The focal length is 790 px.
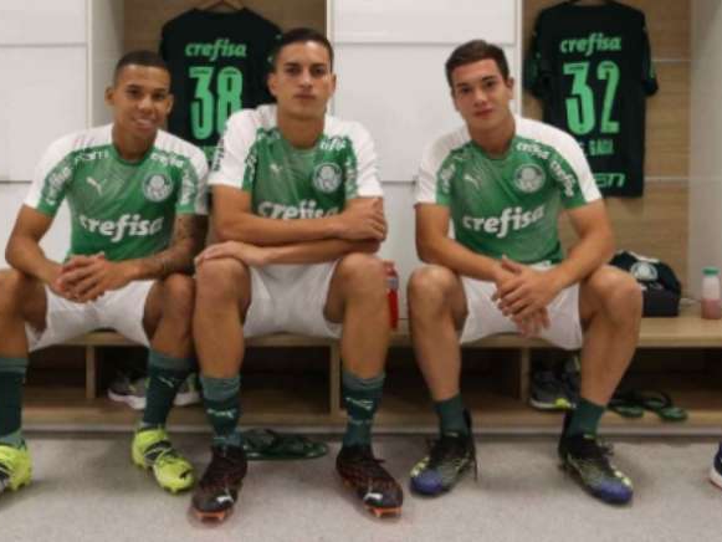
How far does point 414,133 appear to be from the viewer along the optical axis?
2.79 metres

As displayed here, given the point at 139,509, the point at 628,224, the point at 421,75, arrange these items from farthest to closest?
the point at 628,224 → the point at 421,75 → the point at 139,509

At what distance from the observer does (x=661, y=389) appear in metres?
2.77

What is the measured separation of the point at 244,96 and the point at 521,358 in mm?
1491

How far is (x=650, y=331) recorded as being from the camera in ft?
8.26

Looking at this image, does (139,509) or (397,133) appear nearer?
(139,509)

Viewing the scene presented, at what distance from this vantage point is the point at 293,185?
2.18 metres

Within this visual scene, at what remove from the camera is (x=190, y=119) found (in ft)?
10.2

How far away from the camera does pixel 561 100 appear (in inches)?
125

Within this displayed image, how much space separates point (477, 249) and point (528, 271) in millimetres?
291

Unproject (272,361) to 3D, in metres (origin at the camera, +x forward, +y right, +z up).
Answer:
(3.08, -0.35, -0.35)

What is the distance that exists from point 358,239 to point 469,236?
408 mm

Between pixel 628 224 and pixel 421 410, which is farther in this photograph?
pixel 628 224

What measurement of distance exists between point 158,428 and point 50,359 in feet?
3.71

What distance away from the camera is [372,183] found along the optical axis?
7.02 feet

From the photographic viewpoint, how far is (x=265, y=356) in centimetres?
308

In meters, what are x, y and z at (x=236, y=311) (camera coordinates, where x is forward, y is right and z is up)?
(1.94, -0.31, -0.10)

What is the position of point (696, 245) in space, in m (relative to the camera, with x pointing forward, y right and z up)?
(3.23, 1.35, 0.10)

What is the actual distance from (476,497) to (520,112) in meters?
1.58

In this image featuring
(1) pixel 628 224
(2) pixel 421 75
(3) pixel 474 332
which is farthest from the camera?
(1) pixel 628 224

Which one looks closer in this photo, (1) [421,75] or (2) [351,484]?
(2) [351,484]

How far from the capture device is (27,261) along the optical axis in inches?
78.9

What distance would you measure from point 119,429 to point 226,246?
33.3 inches
